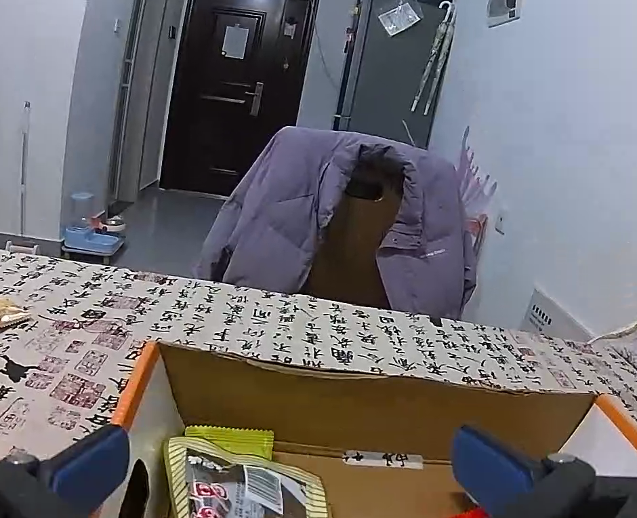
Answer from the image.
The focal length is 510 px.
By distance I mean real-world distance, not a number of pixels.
[INFO] d(the point at (x=26, y=407), the point at (x=237, y=157)): 4.44 m.
[INFO] line length the point at (x=186, y=103) to the point at (x=550, y=72): 3.53 m.
[INFO] farther object (the point at (x=26, y=407) | the point at (x=196, y=30)): The point at (x=196, y=30).
[INFO] the point at (x=186, y=103) camera distance: 4.39 m.
[INFO] Euclidean distance the point at (x=196, y=30) to the point at (x=322, y=81): 1.25 m.
[INFO] range to the point at (x=74, y=316): 0.44 m.
[INFO] camera-nearest of the point at (x=550, y=72) and the point at (x=237, y=157): The point at (x=550, y=72).
